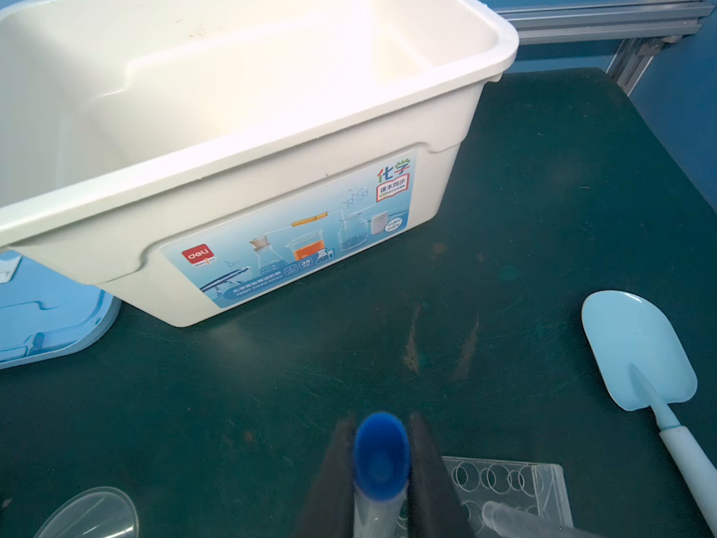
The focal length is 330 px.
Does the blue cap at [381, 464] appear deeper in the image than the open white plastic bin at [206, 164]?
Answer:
nope
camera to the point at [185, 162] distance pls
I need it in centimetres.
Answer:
about 15.6 centimetres
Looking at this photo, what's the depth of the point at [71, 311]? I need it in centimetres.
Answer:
about 31.2 centimetres
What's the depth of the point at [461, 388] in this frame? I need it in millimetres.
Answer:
about 265 millimetres
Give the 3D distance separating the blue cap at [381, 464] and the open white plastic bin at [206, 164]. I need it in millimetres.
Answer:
about 142 millimetres
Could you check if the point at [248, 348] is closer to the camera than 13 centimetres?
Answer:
nope
